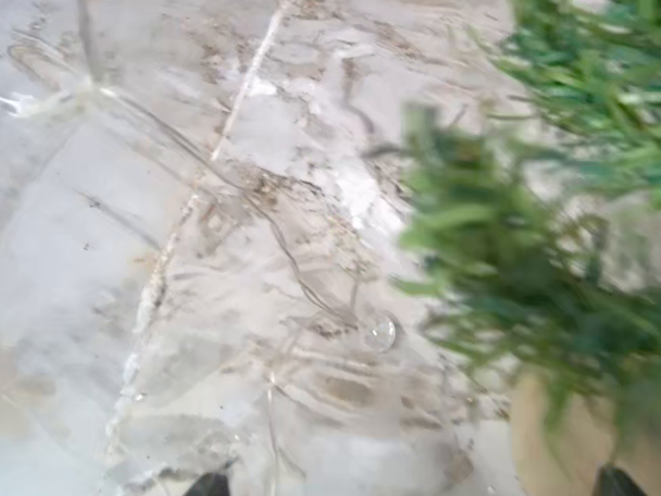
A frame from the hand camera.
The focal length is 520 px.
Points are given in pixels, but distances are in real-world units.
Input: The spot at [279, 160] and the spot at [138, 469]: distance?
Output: 16.1 centimeters.
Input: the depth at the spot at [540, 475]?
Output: 22.4 centimeters.
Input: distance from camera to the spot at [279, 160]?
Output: 31.6 centimeters.
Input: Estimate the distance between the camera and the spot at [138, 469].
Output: 23.3 centimeters.
